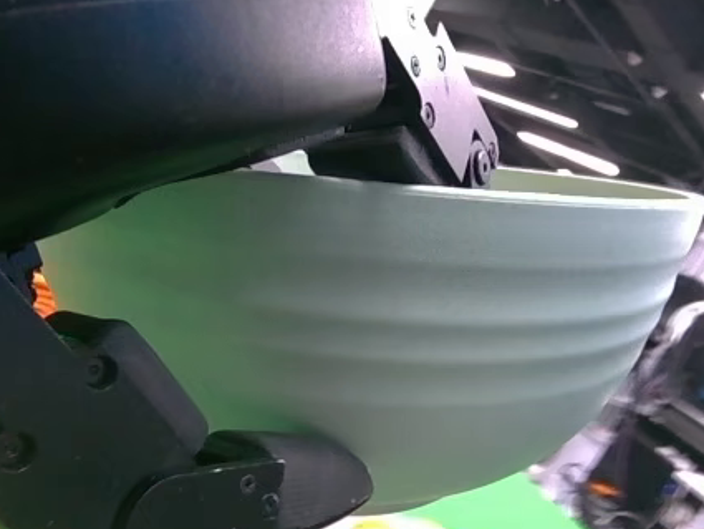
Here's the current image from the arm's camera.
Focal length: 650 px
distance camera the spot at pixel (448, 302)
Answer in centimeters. 9.3 cm
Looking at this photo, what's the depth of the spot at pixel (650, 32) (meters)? 4.603 m
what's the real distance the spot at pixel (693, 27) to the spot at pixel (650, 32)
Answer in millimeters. 313 mm
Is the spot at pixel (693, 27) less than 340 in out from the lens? Yes
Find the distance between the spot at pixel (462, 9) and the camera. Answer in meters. 5.367 m
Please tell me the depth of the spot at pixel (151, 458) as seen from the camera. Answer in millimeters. 74 mm
